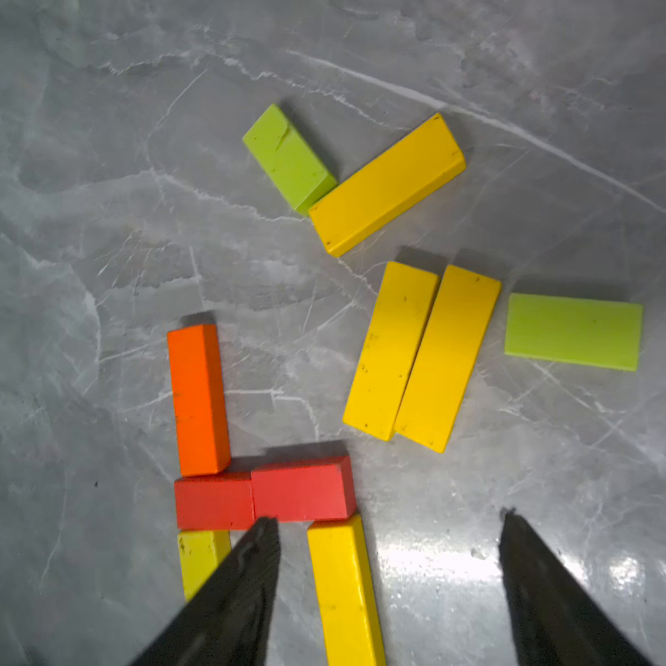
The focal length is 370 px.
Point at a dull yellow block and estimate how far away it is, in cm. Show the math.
Location: (337, 556)
Endpoints: (317, 598), (372, 589)
Size in the image = sqrt((372 - 317)^2 + (598 - 589)^2) = 56 px
Physical size ≈ 3.2 cm
Depth = focal length * physical size / size in the image = 370 * 3.2 / 56 = 21.1 cm
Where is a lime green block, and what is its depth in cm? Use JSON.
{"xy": [581, 331], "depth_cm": 18.4}
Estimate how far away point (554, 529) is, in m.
0.195
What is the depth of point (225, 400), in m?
0.253
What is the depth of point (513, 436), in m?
0.202
